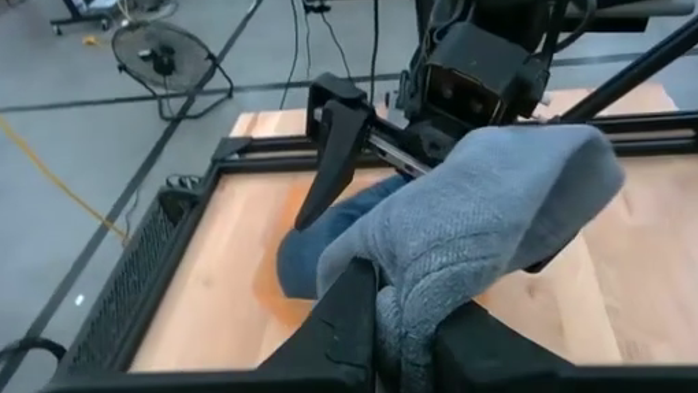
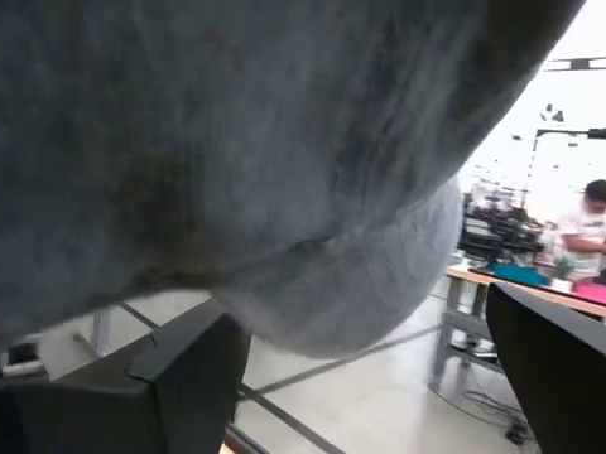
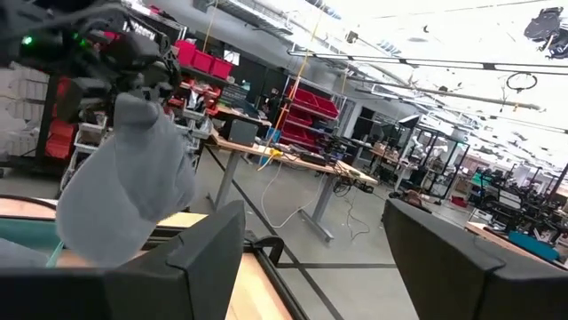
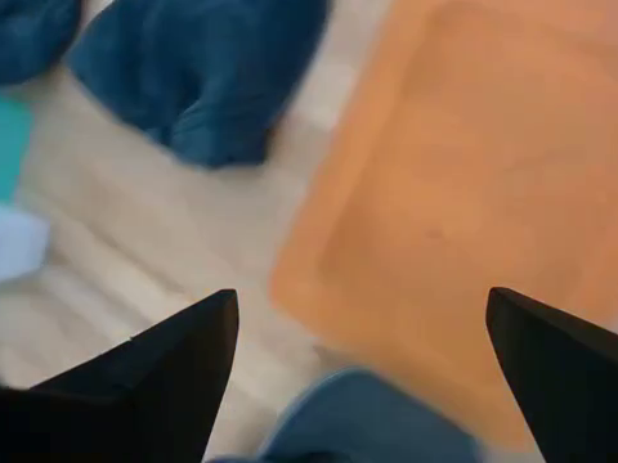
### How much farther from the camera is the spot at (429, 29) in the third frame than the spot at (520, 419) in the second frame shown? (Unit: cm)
194

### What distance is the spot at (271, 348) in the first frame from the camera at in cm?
51

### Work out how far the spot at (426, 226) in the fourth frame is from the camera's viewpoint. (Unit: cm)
30

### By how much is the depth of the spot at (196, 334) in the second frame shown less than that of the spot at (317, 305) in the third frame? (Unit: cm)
191

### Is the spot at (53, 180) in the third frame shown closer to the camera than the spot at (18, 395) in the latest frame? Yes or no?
No

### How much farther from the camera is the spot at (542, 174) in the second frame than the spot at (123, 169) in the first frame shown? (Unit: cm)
77

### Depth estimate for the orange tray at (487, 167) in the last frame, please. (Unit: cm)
28

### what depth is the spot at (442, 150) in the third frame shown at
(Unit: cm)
560

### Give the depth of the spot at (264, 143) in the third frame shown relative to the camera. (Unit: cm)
270

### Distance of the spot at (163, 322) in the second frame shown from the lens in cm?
307

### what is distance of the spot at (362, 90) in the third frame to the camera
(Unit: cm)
579

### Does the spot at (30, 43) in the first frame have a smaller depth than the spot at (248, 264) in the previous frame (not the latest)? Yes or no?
No

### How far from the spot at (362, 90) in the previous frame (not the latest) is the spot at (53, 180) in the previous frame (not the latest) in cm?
517

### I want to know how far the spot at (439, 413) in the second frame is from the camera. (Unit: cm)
237

